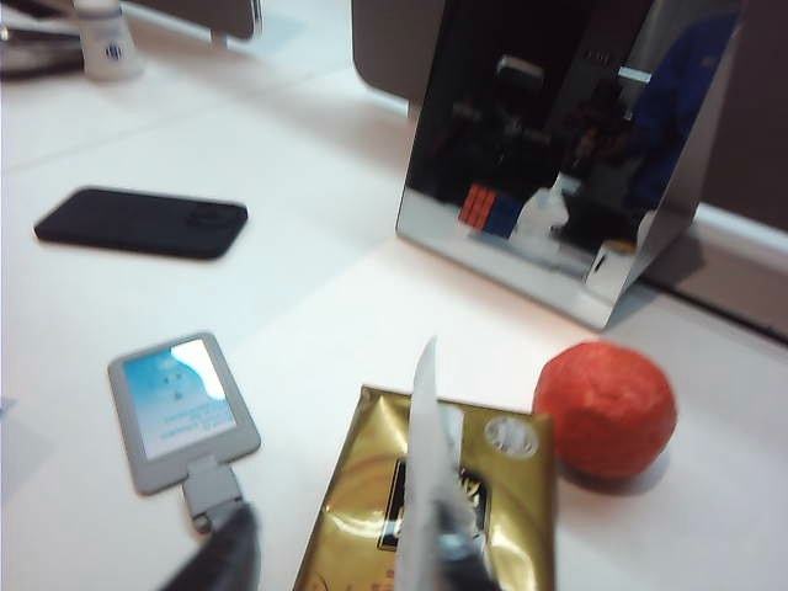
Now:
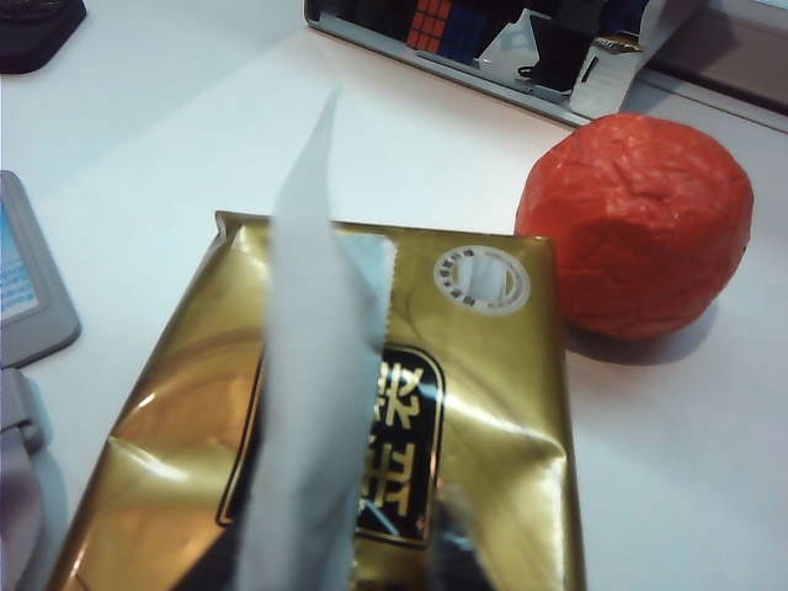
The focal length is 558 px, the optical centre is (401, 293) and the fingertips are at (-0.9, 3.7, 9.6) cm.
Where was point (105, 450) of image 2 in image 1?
[320, 513]
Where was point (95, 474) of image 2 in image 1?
[316, 525]
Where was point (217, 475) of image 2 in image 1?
[377, 526]
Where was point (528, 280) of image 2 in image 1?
[537, 439]
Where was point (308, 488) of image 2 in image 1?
[429, 527]
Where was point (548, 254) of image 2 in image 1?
[549, 425]
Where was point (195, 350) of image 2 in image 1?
[362, 463]
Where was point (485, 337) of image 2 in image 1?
[512, 470]
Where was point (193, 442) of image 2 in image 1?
[365, 510]
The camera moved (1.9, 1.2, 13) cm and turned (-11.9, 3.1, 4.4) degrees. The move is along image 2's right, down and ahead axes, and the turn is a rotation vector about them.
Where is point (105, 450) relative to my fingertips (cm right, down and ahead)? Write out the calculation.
In image 1: (320, 513)
Lens distortion: small
Without the rotation = (320, 513) rotated by (11.9, -3.1, -4.4) degrees = (306, 395)
Parallax in x = 306 - 105 = 201 px
Pixels from centre = 306 - 401 = -95 px
Depth = (focal length · move right - pixels from centre · move ahead) / parallax = (558 · 1.9 - (-95) · 13) / 201 = (1060.2 - (-1235)) / 201 = 2295.2 / 201 = 11.4 cm
Right of the camera = (x - centre x) · depth / focal length = (105 - 401) · 11.4 / 558 = -6.0 cm
Down from the camera = (y - centre y) · depth / focal length = (450 - 293) · 11.4 / 558 = 3.2 cm
From the fingertips = (right, down, depth) - fingertips = (-6.0, 3.2, 11.4) - (-0.9, 3.7, 9.6) = (-5.1, -0.5, 1.8) cm
Between the fingers? no
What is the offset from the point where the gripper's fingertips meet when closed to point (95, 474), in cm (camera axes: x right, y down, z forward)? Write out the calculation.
In image 1: (316, 525)
Lens distortion: small
Without the rotation = (316, 525) rotated by (11.9, -3.1, -4.4) degrees = (304, 406)
Parallax in x = 304 - 95 = 209 px
Pixels from centre = 304 - 401 = -97 px
Depth = (focal length · move right - pixels from centre · move ahead) / parallax = (558 · 1.9 - (-97) · 13) / 209 = (1060.2 - (-1261)) / 209 = 2321.2 / 209 = 11.1 cm
Right of the camera = (x - centre x) · depth / focal length = (95 - 401) · 11.1 / 558 = -6.1 cm
Down from the camera = (y - centre y) · depth / focal length = (474 - 293) · 11.1 / 558 = 3.6 cm
From the fingertips = (right, down, depth) - fingertips = (-6.1, 3.6, 11.1) - (-0.9, 3.7, 9.6) = (-5.2, -0.1, 1.5) cm
Between the fingers? no
